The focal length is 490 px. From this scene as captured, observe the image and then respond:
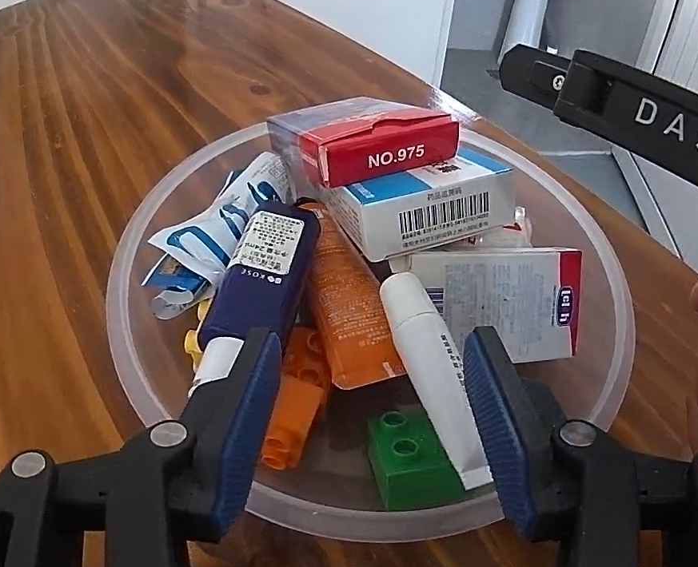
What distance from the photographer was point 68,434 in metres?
0.173

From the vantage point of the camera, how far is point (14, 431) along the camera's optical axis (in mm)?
168

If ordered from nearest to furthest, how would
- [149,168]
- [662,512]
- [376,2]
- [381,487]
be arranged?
[662,512]
[381,487]
[149,168]
[376,2]

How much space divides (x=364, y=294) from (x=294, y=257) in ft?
0.102

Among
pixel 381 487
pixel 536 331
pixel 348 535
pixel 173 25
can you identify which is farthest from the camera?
pixel 173 25

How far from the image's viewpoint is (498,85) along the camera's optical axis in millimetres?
1882

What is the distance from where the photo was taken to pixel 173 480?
7.4 cm

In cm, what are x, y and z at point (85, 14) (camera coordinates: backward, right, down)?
(-45.7, -31.9, -30.5)

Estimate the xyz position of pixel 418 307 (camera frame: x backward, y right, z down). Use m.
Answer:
(-0.162, 0.023, 0.008)

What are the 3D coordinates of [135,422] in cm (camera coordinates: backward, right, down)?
(-18.0, -8.6, 5.8)

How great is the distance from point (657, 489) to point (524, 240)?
151 millimetres

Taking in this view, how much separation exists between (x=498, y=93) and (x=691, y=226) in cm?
100.5

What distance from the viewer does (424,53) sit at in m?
1.242

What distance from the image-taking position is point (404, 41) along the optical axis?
47.41 inches

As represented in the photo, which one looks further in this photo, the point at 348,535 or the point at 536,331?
the point at 536,331

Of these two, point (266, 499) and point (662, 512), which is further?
point (266, 499)

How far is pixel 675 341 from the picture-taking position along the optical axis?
216mm

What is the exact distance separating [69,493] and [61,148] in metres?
0.295

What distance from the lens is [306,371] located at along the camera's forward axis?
6.77 inches

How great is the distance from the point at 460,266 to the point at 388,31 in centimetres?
119.3

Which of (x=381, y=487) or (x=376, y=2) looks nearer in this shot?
(x=381, y=487)

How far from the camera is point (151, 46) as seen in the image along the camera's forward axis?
1.290 ft

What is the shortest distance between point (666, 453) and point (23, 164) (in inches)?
16.03
